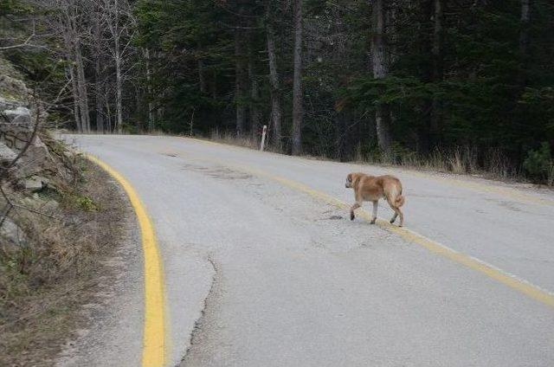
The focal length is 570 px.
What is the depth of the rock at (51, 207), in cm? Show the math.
Endpoints: (41, 206), (58, 206)
True size ≈ 21.9 cm
Apparent size = 58 − 41 = 17 px
Distance = focal length × true size ÷ apparent size = 570 × 21.9 ÷ 17 = 734.3 cm
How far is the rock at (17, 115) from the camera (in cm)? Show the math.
Endpoints: (2, 116), (32, 116)
True size ≈ 39.4 cm
Apparent size = 32 − 2 = 30 px
Distance = focal length × true size ÷ apparent size = 570 × 39.4 ÷ 30 = 748.6 cm
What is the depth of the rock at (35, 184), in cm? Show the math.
Endpoints: (23, 182), (48, 184)
True size ≈ 33.5 cm
Apparent size = √((48 − 23)² + (184 − 182)²) = 25 px
Distance = focal length × true size ÷ apparent size = 570 × 33.5 ÷ 25 = 763.8 cm
